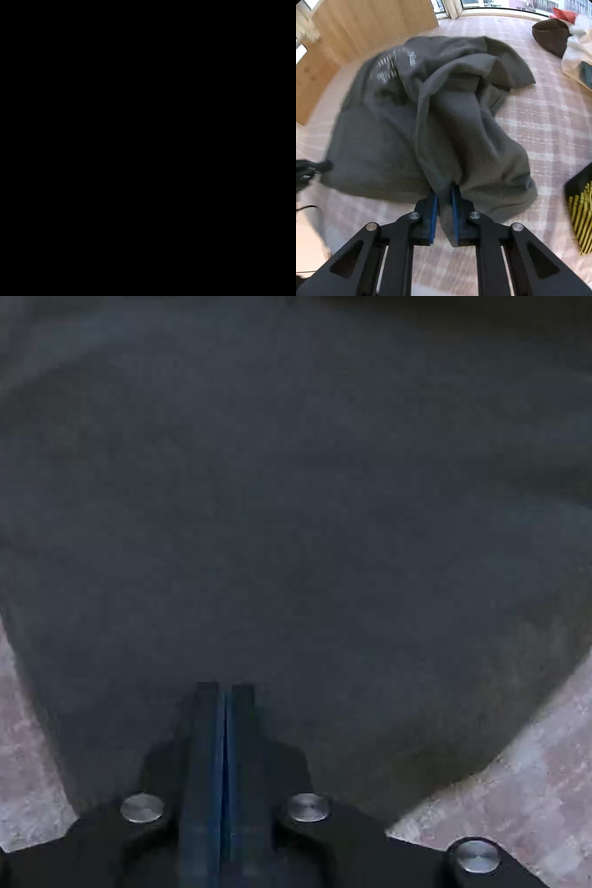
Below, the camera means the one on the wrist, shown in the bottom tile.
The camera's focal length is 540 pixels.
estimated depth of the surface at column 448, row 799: 5.7 in
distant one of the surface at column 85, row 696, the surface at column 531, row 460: The surface at column 531, row 460
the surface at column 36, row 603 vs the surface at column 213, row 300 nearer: The surface at column 36, row 603
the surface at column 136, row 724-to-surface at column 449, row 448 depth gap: 1.5 in
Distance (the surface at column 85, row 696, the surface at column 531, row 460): 6.0 in
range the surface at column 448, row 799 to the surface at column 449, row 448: 4.2 in
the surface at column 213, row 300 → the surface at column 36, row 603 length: 4.5 in
